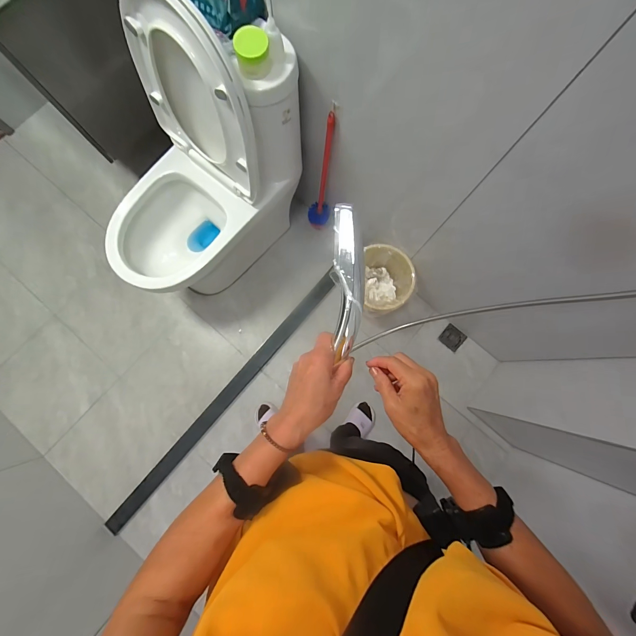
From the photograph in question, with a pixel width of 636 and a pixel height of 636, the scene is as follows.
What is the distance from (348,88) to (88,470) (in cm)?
160.8

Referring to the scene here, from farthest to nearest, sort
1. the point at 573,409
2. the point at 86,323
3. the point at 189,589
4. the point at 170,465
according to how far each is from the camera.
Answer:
the point at 86,323
the point at 170,465
the point at 573,409
the point at 189,589

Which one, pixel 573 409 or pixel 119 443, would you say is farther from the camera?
pixel 119 443

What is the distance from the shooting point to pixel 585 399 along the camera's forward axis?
88.3 cm

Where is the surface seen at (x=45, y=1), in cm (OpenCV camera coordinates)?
(-72.0, -83.9, 80.9)

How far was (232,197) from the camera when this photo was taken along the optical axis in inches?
38.61

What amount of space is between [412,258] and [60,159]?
65.98 inches

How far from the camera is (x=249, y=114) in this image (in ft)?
2.27

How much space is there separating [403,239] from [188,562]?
44.81 inches

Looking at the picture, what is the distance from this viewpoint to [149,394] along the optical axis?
4.139ft

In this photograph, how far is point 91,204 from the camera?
1421mm

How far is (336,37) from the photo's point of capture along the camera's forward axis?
2.336 feet

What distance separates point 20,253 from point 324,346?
1692mm

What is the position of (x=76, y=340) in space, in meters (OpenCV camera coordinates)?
(-1.055, 0.098, 1.334)

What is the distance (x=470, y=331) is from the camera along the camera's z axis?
1277 mm

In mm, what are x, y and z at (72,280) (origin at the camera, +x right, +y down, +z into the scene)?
(-1085, -167, 1351)

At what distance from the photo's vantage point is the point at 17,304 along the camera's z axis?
131.5 centimetres

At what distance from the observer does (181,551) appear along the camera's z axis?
279 millimetres

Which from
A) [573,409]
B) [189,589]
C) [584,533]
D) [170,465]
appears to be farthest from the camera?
[170,465]

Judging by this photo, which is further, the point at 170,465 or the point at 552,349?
the point at 170,465

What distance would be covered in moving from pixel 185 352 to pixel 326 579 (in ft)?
4.11

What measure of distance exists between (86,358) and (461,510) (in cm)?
152.3

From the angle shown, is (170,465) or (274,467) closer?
(274,467)
